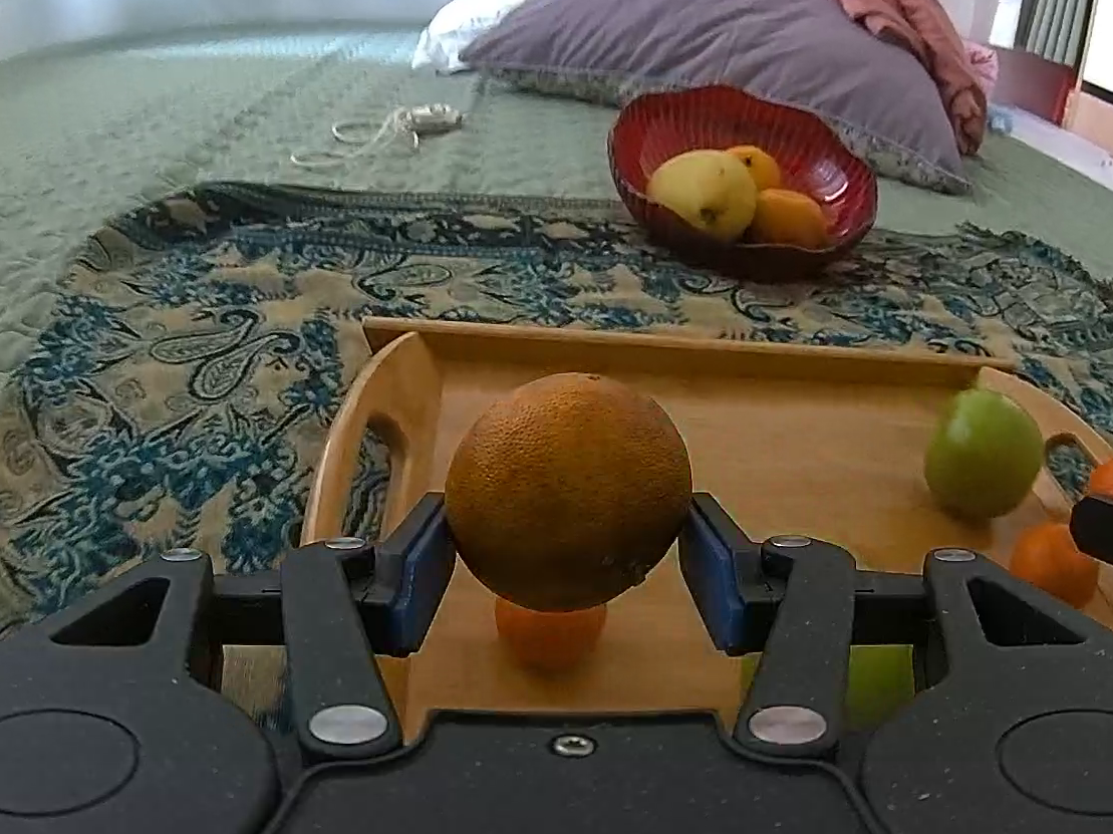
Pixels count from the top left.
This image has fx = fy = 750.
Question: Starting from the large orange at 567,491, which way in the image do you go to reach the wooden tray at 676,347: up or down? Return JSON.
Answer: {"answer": "up"}

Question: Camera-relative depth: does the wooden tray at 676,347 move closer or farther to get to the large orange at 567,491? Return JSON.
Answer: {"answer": "closer"}

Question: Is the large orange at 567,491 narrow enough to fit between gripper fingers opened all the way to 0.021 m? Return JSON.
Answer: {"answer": false}

